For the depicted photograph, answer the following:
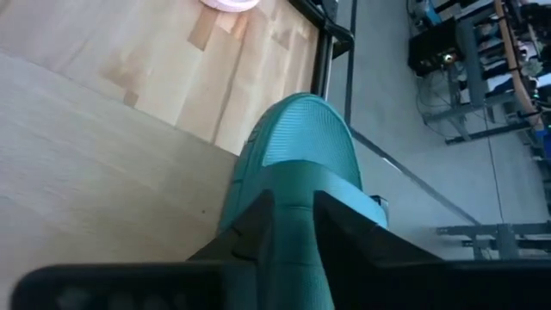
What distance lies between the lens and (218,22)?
0.38 m

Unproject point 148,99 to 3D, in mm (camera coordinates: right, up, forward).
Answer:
(-130, 55, 289)

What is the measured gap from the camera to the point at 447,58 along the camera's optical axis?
9.546 ft

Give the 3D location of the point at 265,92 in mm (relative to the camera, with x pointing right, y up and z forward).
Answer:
(-12, 86, 400)

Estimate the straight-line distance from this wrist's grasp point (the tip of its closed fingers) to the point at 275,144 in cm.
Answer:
4.6

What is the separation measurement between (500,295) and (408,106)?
10.265 feet

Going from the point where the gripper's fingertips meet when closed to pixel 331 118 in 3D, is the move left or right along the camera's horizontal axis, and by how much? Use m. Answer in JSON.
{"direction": "right", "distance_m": 0.026}

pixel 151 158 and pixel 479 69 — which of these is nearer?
pixel 151 158

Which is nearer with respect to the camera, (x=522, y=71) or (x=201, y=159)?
(x=201, y=159)

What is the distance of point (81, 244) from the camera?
0.11 meters

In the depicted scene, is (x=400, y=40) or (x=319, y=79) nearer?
(x=319, y=79)

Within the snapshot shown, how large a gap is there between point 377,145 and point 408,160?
503 millimetres

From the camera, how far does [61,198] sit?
110 millimetres

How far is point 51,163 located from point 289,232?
98 millimetres

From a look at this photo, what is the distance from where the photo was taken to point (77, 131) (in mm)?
118

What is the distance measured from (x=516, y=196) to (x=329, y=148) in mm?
5664

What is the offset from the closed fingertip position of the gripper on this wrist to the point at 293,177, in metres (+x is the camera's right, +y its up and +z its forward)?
(-0.002, 0.007, 0.018)

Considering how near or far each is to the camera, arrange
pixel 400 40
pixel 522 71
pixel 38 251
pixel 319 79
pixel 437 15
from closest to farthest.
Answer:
pixel 38 251
pixel 319 79
pixel 522 71
pixel 400 40
pixel 437 15

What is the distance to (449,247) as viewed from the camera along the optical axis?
262.4cm

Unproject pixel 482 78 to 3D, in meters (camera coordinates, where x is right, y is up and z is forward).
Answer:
(2.056, 0.730, 2.738)

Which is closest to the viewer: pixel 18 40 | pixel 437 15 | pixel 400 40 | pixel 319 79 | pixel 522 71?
pixel 18 40

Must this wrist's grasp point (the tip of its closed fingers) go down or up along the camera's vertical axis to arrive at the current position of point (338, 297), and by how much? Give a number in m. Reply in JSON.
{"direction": "down", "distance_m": 0.023}

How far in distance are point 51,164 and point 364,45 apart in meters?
2.79

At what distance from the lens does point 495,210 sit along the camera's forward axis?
3.74 meters

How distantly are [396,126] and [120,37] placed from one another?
2.60 meters

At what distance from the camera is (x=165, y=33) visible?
1.052 ft

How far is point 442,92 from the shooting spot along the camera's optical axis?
3.07 m
